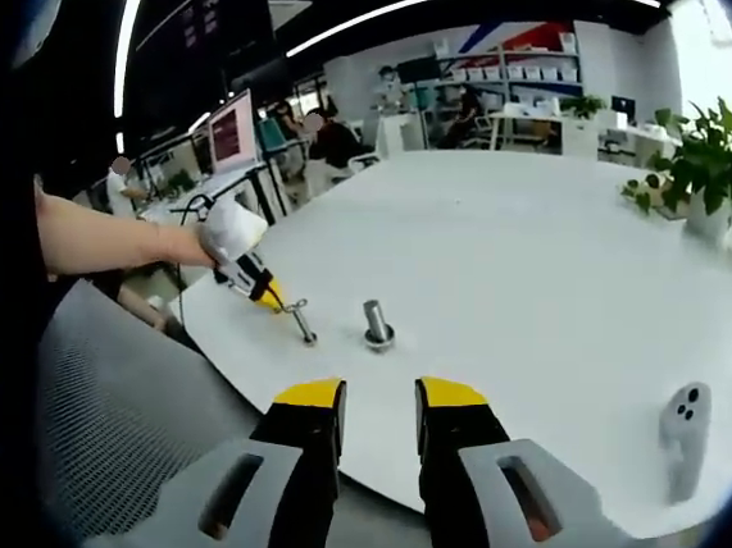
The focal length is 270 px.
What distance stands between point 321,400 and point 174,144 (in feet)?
19.396

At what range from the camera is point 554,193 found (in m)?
0.556

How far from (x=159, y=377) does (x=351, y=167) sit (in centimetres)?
242.3

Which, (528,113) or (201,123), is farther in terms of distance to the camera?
(201,123)

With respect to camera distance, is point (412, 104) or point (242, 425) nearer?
point (242, 425)

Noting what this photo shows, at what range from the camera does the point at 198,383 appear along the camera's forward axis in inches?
11.68

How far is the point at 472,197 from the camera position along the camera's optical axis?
630mm

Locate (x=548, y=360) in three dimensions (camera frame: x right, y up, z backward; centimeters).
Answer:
(20.3, -10.1, -24.3)

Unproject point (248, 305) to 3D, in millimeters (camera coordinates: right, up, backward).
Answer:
(-218, -60, -466)

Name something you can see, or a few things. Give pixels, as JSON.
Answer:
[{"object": "white controller", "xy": [685, 423]}]

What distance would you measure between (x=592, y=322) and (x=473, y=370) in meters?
0.180

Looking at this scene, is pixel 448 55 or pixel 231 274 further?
pixel 448 55

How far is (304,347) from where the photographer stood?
0.354 m

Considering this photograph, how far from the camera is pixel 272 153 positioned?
6.222ft

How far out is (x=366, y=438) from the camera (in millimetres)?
232

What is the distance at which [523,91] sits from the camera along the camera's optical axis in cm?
360.6

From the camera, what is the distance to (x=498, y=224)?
0.497 metres

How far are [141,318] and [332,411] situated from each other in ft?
3.432
